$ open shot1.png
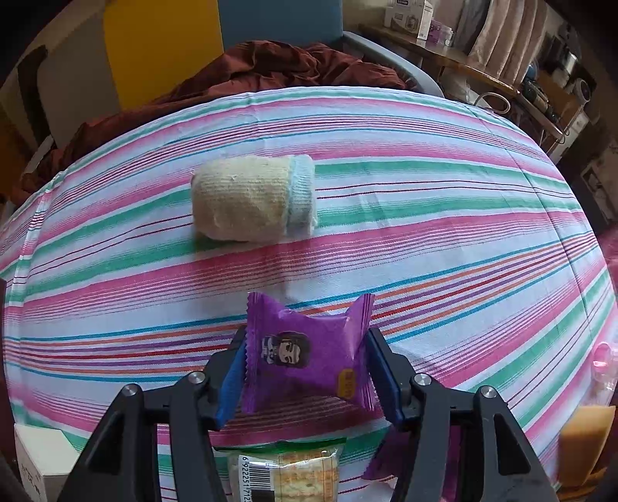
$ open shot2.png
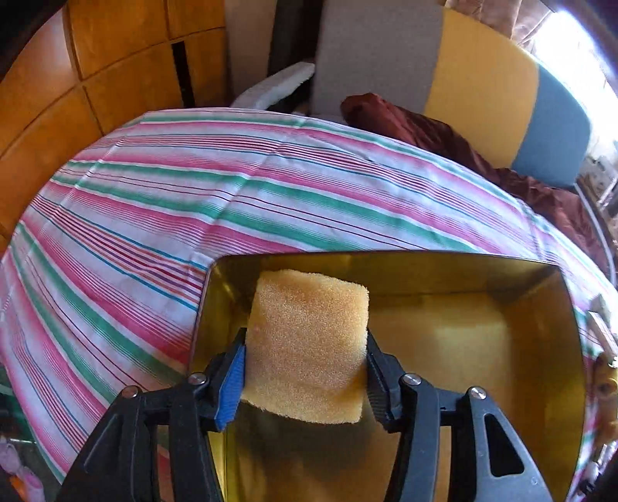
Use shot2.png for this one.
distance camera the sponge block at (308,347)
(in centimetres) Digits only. 9.5
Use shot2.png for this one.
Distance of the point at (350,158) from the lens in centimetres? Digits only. 23.1
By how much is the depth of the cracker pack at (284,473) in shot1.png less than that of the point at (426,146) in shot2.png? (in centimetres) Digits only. 23.3
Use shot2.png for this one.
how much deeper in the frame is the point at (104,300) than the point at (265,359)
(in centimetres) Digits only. 5.3
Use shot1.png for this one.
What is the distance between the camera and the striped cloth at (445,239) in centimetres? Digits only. 14.5
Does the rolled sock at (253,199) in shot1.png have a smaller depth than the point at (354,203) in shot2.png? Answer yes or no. Yes.
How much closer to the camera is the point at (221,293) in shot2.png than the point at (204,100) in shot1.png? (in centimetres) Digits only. 10.6
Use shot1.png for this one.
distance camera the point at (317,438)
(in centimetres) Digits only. 9.7
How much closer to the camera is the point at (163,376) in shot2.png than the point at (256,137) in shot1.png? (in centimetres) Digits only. 5.7
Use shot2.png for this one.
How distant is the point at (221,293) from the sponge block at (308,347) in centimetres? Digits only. 5.6
